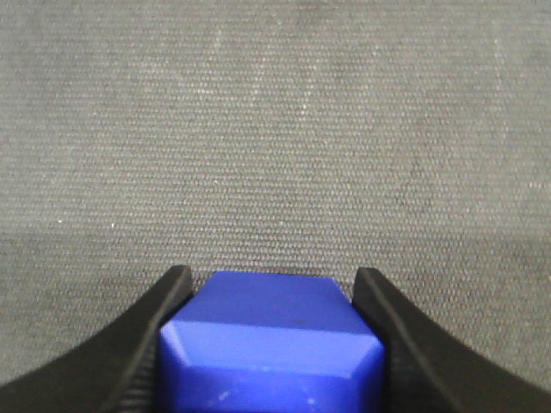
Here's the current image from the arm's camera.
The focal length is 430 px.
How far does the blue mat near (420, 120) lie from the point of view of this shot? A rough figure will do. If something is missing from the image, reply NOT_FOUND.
NOT_FOUND
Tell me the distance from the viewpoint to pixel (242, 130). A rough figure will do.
About 6 in.
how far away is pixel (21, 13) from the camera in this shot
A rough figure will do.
About 7 in.
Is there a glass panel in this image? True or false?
False.
